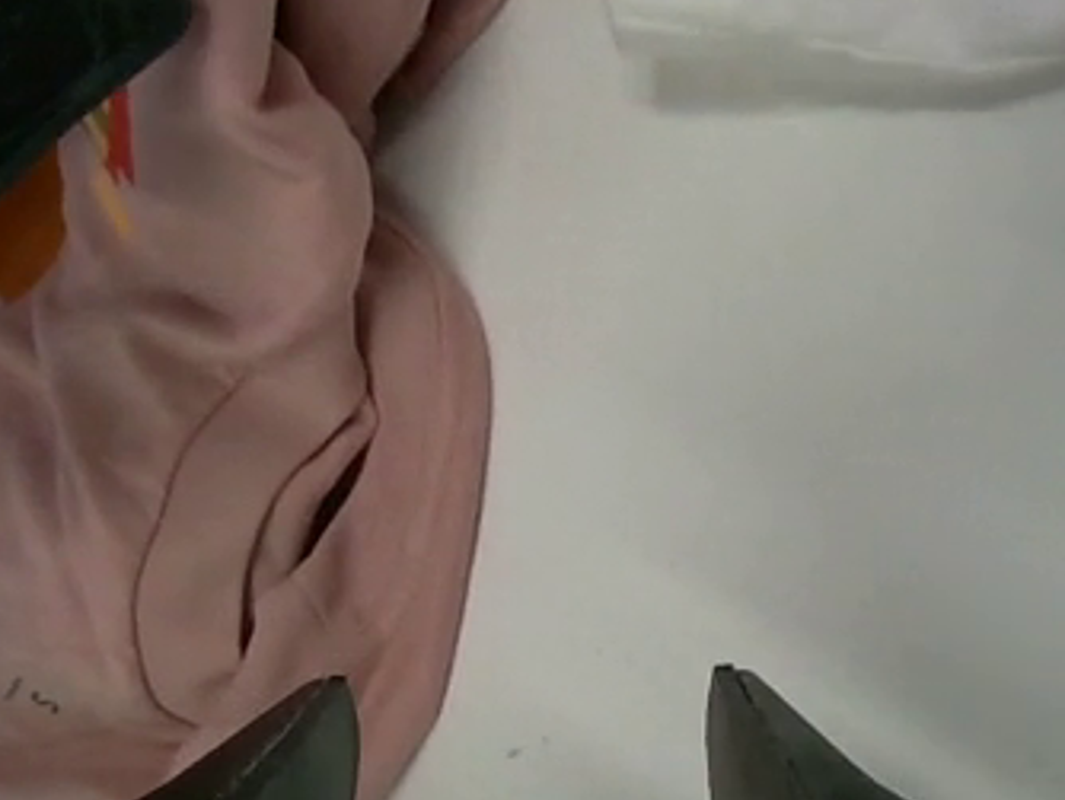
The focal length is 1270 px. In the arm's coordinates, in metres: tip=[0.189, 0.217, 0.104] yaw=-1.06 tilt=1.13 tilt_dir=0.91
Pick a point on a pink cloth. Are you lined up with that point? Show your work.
Pink cloth: at (202, 470)
Spot straight below the gripper: (862, 692)
Offset right in the picture ~ -0.132 m
Offset up in the picture ~ 0.049 m
Picture right, in the arm's axes = (cos(yaw), sin(yaw)) = (cos(-1.06), sin(-1.06)) = (0.489, -0.872)
Picture up, in the arm's axes = (-sin(yaw), cos(yaw)) = (0.872, 0.489)
Move = offset right * picture right + offset up * picture up = -0.132 * (0.489, -0.872) + 0.049 * (0.872, 0.489) = (-0.022, 0.139) m
Target = tip + move = (0.189, 0.217) + (-0.022, 0.139) = (0.167, 0.356) m
Length of the move = sqrt((-0.022)**2 + 0.139**2) = 0.141 m
Lined up (within 0.02 m)? 0.141 >= 0.02, so no
